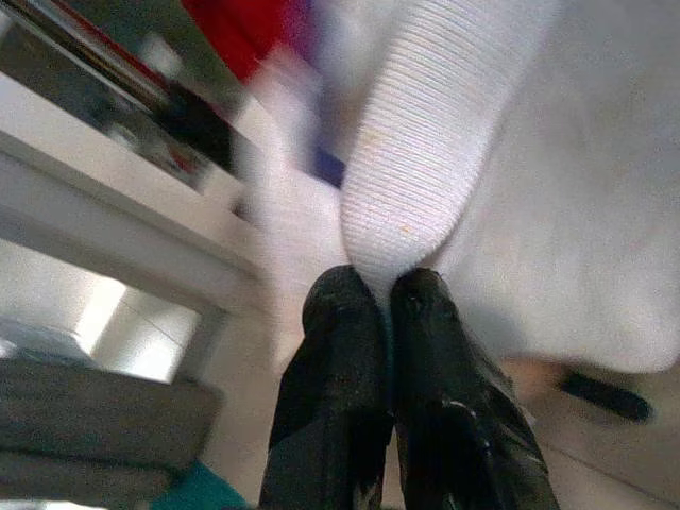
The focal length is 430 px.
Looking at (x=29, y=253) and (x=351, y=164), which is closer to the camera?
(x=351, y=164)

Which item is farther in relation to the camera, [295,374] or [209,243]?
[209,243]

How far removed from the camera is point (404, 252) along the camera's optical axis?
0.080 m

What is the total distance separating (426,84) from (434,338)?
0.043 meters

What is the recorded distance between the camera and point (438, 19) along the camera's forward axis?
0.071 metres

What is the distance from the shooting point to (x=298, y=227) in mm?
95

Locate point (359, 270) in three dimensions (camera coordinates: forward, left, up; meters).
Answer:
(0.080, -0.003, -0.003)

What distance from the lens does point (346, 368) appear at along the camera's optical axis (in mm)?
64

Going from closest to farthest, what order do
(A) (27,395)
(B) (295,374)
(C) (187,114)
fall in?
(B) (295,374) → (C) (187,114) → (A) (27,395)

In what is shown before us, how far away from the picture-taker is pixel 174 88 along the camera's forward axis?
0.239m

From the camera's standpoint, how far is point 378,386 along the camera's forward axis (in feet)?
0.209

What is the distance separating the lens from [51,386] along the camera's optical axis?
838 mm

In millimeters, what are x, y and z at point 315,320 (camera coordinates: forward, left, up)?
(73, 5, -11)

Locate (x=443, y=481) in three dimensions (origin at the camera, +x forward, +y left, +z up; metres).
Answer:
(0.061, -0.014, -0.033)

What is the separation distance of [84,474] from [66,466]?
1.57 inches

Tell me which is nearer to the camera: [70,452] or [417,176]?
[417,176]

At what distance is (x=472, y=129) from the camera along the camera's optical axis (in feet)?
0.258

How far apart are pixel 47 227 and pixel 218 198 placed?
40.4cm

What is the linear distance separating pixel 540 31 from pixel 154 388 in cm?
107.0

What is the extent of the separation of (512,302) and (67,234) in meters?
1.027

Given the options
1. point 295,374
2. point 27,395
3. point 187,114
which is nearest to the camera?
point 295,374

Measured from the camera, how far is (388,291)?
0.079m

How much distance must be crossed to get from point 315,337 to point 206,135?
21.7 cm
